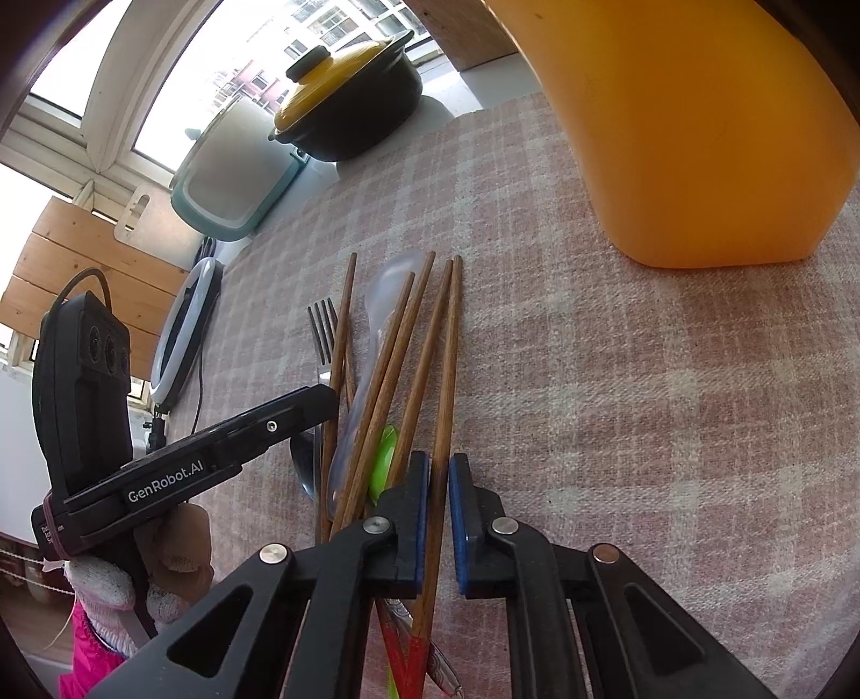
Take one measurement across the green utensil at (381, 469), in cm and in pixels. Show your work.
Physical size ≈ 3.6 cm
Endpoints: (372, 502), (393, 426)
Size in pixels = √((393 − 372)² + (502 − 426)²) = 79 px
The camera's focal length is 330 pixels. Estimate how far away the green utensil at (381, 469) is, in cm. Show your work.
Distance = focal length × physical size / size in pixels = 330 × 3.6 / 79 = 15.0 cm
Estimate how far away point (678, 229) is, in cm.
7.8
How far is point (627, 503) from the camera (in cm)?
9.4
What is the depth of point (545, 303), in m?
0.13
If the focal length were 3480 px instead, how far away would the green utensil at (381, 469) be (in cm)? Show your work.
Distance = focal length × physical size / size in pixels = 3480 × 3.6 / 79 = 158.6 cm
